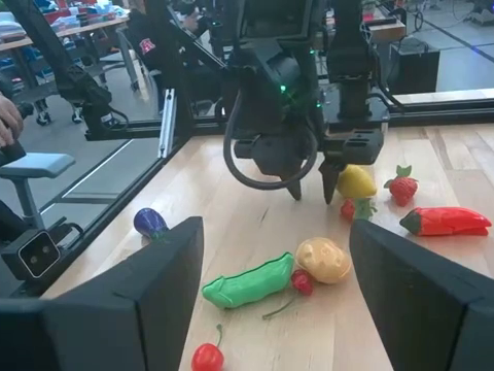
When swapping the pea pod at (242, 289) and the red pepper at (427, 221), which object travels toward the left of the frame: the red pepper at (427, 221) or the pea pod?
the red pepper
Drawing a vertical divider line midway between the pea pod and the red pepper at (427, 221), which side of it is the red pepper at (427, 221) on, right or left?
right
